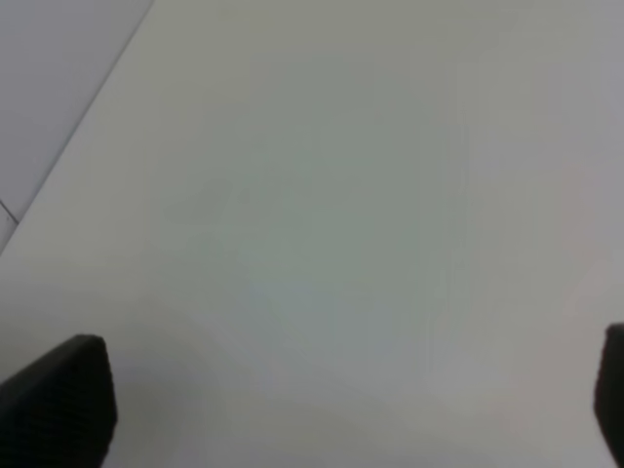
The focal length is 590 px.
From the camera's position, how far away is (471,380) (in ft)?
1.05

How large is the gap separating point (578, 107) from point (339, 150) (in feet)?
0.63

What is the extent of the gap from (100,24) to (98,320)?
298mm

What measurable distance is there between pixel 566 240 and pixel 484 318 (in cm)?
8.5

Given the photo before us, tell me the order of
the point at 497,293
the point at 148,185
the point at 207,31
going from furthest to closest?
the point at 207,31 → the point at 148,185 → the point at 497,293

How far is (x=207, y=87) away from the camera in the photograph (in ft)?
1.63

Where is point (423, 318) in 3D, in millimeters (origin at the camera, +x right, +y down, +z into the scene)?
(66, 51, 347)

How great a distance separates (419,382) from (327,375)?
50 mm

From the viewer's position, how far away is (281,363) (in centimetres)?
33.0

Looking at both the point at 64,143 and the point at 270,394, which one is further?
the point at 64,143

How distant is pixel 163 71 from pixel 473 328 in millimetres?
338

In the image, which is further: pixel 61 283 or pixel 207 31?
pixel 207 31

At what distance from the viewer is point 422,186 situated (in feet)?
1.36

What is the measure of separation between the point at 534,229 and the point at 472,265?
0.174 ft

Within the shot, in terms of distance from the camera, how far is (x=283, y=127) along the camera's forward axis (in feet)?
1.51

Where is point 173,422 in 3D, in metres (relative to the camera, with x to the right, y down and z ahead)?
(-0.072, 0.100, 0.311)

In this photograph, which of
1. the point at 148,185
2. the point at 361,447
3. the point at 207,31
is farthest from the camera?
the point at 207,31

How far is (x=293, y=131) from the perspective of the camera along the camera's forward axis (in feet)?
1.50

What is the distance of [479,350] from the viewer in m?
0.33

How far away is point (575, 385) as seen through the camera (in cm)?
31.9

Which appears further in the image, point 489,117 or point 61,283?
point 489,117

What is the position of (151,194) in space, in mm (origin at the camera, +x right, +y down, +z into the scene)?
(-112, -25, 417)

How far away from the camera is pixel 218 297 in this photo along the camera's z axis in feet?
1.18
